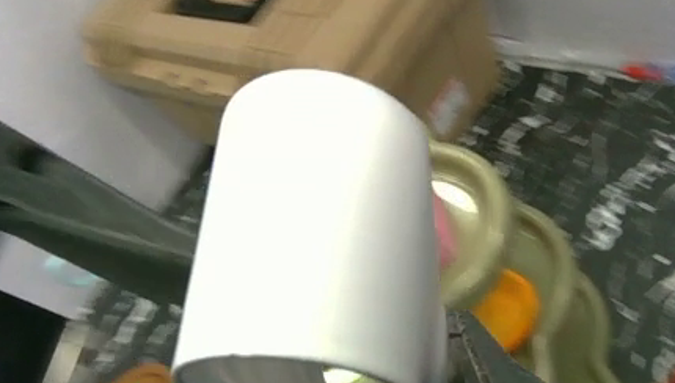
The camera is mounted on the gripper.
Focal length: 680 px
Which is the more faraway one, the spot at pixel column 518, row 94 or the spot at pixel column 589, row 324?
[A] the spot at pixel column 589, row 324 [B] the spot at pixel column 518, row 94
[B] the spot at pixel column 518, row 94
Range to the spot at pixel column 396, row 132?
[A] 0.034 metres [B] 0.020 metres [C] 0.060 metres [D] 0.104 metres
[D] 0.104 metres
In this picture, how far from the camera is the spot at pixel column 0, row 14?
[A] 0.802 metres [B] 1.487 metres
[A] 0.802 metres
